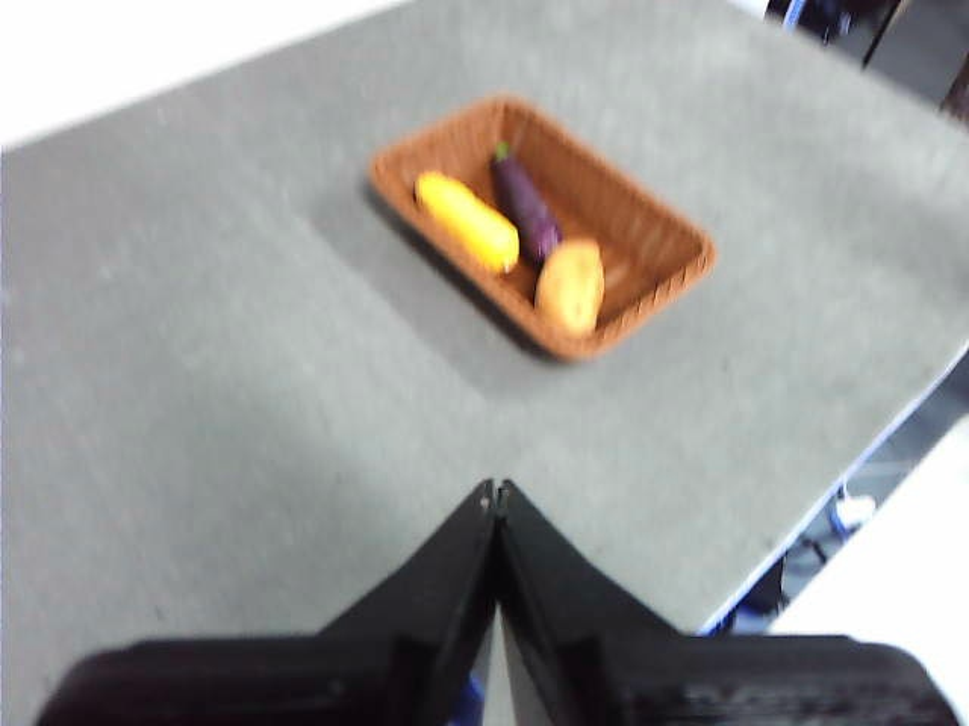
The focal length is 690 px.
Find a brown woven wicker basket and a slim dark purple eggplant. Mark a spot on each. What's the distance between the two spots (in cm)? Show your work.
Brown woven wicker basket: pixel (657, 253), depth ~ 63.6 cm
Slim dark purple eggplant: pixel (520, 200), depth ~ 68.1 cm
Difference across the image ~ 13.9 cm
Depth difference = 68.1 - 63.6 = 4.5 cm
Distance = sqrt(difference across the image**2 + depth difference**2) = sqrt(13.9**2 + 4.5**2) = 14.6 cm
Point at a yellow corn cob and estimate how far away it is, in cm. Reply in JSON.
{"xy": [482, 230], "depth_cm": 62.5}
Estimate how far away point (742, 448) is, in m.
0.562
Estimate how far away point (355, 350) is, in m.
0.595
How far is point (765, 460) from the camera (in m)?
0.557
